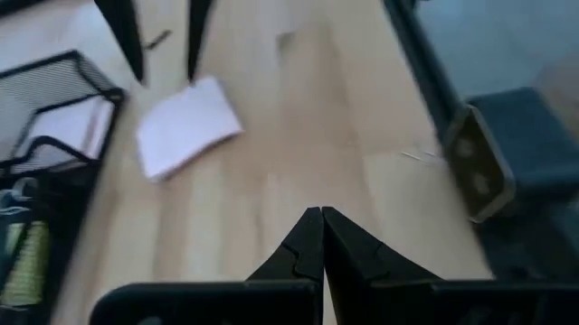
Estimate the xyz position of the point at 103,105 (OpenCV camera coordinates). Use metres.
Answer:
(-0.178, -0.058, 0.275)

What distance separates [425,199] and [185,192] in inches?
5.92

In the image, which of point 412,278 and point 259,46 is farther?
point 259,46

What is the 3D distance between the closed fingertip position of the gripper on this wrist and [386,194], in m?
0.07

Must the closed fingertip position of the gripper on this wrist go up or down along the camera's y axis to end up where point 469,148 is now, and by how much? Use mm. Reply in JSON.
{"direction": "up", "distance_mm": 27}

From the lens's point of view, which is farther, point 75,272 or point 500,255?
point 75,272

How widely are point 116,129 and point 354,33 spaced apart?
216 millimetres

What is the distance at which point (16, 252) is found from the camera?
0.593ft

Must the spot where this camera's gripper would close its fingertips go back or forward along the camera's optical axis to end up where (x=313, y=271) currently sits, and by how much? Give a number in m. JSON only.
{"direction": "back", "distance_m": 0.048}

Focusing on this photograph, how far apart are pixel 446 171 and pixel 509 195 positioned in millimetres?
56

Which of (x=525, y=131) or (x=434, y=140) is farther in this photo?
(x=434, y=140)

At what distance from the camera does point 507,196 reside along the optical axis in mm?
105

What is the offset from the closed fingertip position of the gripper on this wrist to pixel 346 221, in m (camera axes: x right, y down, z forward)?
(0.007, -0.002, -0.019)

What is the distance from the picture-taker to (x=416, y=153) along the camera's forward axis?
16.9cm

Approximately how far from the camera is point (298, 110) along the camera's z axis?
8.18 inches

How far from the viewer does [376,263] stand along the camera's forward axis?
0.211 ft

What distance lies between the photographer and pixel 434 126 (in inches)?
6.83

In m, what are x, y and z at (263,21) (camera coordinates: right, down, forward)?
(-0.026, -0.135, 0.271)

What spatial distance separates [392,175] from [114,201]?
0.19 metres

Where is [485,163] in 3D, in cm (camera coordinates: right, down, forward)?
(7.7, -0.1, 11.5)

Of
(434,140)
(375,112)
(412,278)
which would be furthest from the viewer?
(375,112)

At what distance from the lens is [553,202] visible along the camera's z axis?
10.3 centimetres

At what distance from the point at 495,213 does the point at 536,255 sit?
0.03 meters

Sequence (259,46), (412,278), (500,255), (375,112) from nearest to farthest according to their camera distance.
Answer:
(412,278)
(500,255)
(375,112)
(259,46)

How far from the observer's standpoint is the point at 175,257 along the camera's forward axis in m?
0.18

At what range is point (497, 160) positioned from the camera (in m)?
0.11

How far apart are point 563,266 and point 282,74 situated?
19.6 cm
